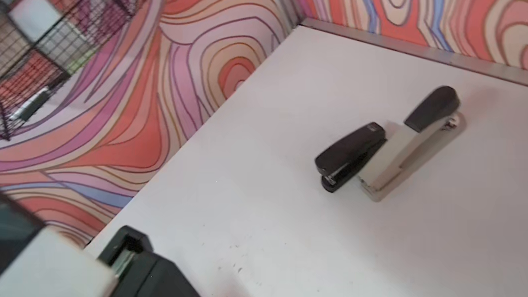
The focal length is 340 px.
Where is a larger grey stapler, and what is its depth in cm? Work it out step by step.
Pixel: (434, 123)
Endpoints: (360, 182), (458, 99)
Apparent size = √((458 - 360)² + (182 - 99)²) = 128 px
Real size ≈ 14.8 cm
Depth = focal length × real size / apparent size = 340 × 14.8 / 128 = 39.3 cm
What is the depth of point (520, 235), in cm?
33.7
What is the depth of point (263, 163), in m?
0.565
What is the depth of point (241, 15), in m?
0.724
